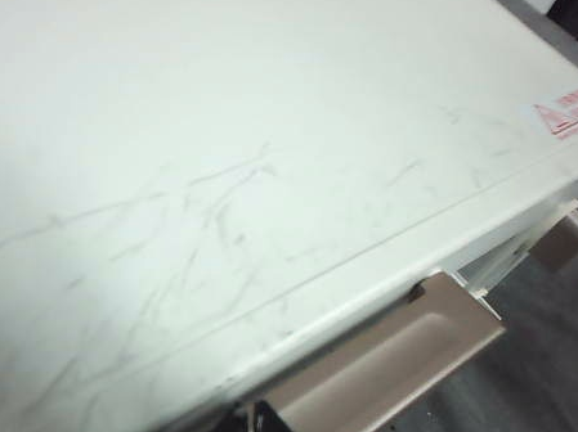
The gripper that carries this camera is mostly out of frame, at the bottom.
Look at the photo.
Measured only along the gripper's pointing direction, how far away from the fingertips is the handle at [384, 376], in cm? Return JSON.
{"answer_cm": 3.6}
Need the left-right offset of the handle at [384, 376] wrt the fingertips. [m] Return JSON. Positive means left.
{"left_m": -0.035}
